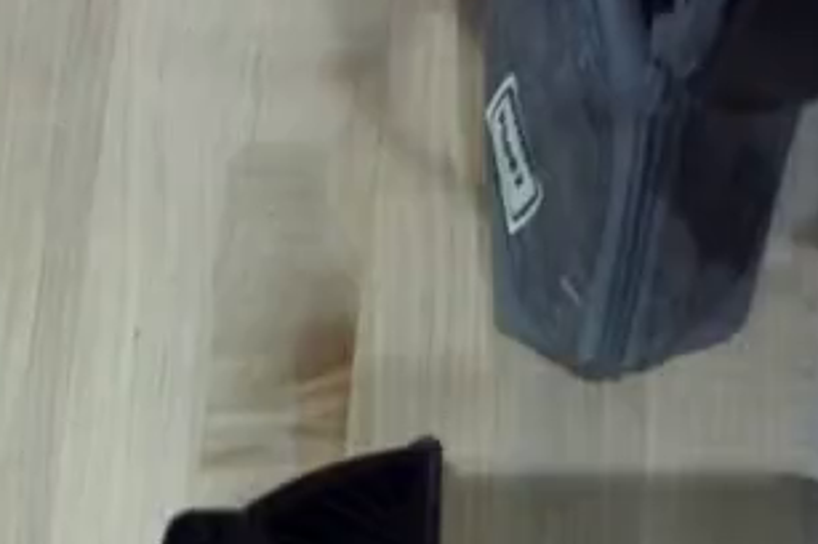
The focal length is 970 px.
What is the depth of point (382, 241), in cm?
31.0
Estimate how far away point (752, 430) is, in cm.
29.3
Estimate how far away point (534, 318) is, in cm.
28.0
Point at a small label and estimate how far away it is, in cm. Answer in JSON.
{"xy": [512, 156], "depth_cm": 27.1}
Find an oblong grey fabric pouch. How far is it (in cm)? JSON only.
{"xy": [638, 172], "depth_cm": 21.8}
